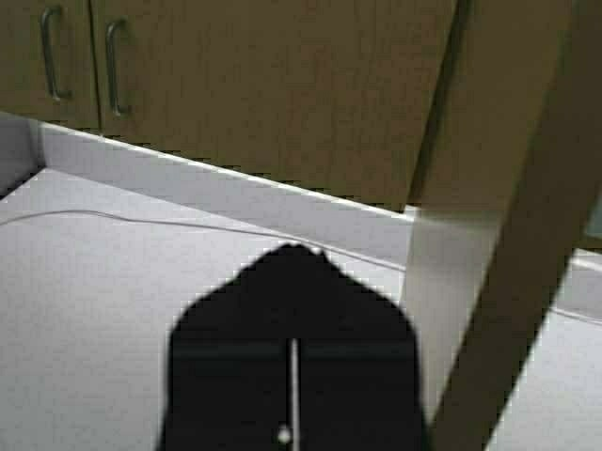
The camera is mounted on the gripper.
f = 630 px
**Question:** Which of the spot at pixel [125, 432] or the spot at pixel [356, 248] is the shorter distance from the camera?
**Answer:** The spot at pixel [125, 432].

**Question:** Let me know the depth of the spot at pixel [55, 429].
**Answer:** About 73.4 centimetres.

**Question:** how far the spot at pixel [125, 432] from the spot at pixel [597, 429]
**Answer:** About 60.5 centimetres.

